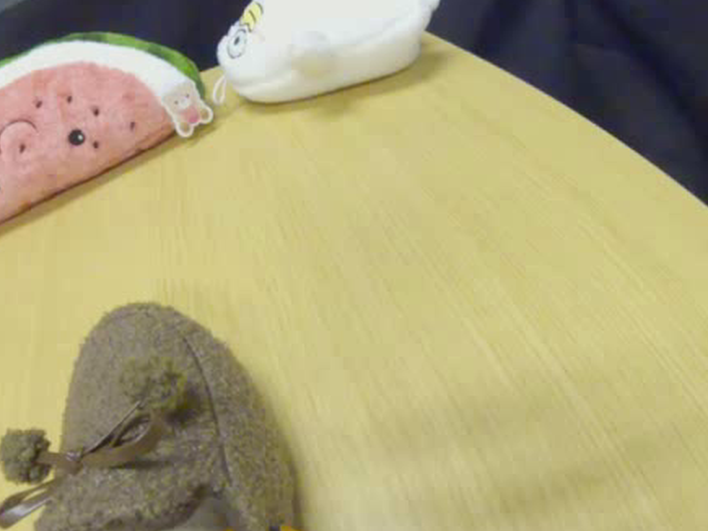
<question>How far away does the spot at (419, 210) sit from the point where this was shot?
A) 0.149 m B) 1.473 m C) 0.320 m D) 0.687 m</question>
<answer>C</answer>
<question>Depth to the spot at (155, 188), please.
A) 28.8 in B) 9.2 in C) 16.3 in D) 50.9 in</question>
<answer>C</answer>
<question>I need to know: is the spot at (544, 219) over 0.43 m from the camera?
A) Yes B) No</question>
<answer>B</answer>
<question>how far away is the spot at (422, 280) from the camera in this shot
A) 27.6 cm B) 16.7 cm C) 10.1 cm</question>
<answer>A</answer>
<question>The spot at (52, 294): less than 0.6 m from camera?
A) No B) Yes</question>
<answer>B</answer>
